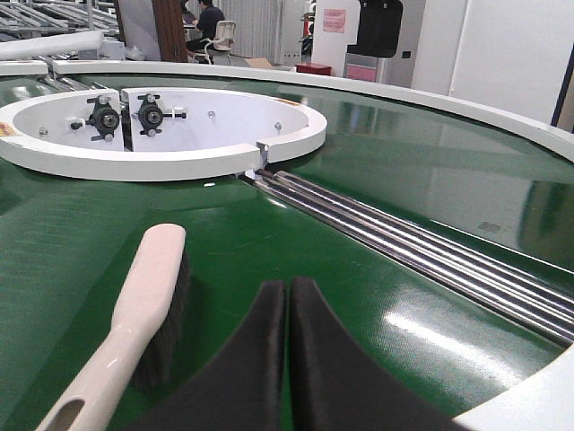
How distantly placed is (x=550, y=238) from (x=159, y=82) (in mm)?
1275

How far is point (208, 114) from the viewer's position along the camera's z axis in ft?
3.874

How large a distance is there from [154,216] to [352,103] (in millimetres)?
955

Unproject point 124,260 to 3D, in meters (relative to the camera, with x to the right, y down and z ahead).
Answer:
(-0.166, 0.062, 0.457)

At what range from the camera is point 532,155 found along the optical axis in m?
0.920

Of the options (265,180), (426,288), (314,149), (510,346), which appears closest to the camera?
(510,346)

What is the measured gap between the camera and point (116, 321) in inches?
10.98

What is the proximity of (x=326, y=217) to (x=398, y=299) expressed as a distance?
0.187 m

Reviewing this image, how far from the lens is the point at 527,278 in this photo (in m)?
0.472

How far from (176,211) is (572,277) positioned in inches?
18.23

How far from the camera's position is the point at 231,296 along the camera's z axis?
0.411 meters

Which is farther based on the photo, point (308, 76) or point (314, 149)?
point (308, 76)

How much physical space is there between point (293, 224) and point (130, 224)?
0.641 feet

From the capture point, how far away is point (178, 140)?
1.187 m

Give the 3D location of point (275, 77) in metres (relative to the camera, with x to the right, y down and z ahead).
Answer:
(-0.040, -0.467, 1.691)

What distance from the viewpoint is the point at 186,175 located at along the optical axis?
2.138ft

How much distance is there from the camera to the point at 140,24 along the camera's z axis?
2155mm

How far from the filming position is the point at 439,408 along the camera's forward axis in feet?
1.014

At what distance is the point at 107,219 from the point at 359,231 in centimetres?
30.6

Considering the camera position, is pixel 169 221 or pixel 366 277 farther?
pixel 169 221

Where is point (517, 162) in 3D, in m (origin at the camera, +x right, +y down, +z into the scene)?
(0.452, -0.075, 0.874)

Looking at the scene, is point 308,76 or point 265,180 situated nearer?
point 265,180

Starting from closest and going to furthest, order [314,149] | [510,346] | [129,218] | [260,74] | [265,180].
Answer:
[510,346] → [129,218] → [265,180] → [314,149] → [260,74]
